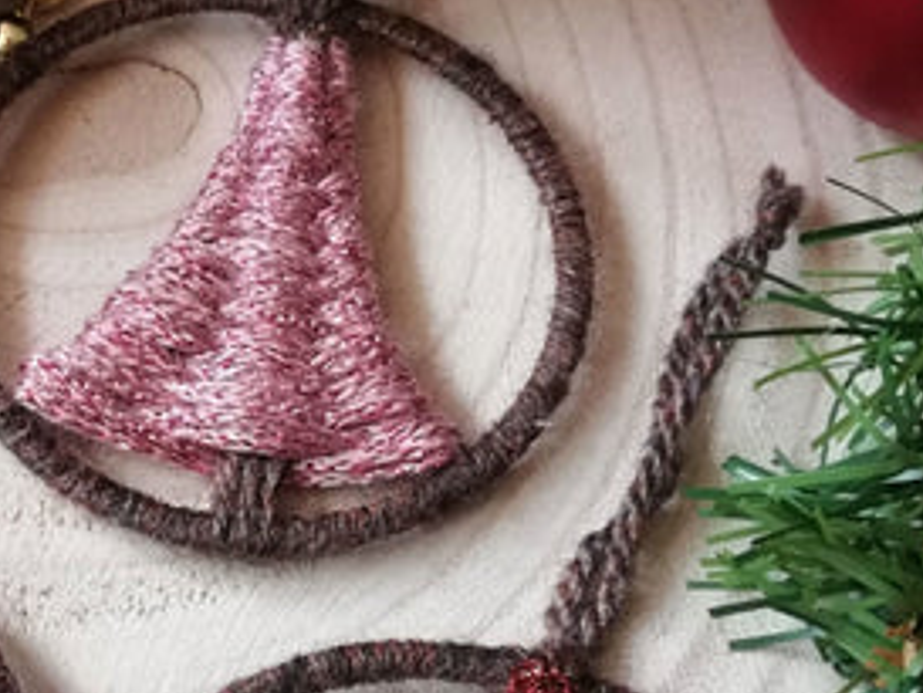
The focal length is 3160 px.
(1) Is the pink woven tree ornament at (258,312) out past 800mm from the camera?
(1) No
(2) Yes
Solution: 1
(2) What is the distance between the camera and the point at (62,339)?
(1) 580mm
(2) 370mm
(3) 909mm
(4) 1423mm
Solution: 2
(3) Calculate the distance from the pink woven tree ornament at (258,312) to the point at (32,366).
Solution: 27mm
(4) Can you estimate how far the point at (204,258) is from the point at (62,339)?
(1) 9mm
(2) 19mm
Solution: 2
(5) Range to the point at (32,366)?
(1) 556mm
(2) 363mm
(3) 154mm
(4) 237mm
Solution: 2
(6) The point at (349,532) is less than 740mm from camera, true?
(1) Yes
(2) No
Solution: 1
